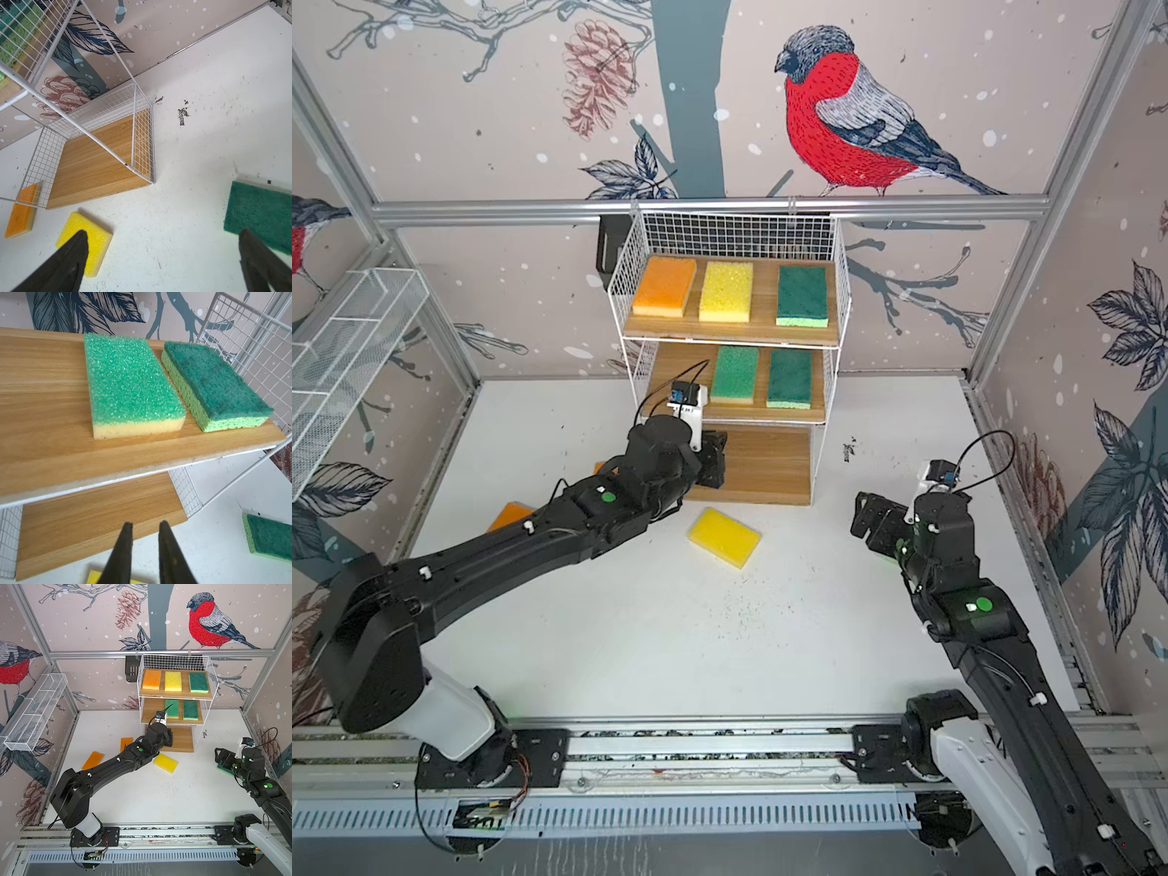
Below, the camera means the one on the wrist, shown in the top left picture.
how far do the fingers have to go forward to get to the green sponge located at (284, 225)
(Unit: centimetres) 7.6
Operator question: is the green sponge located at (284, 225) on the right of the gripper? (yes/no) Yes
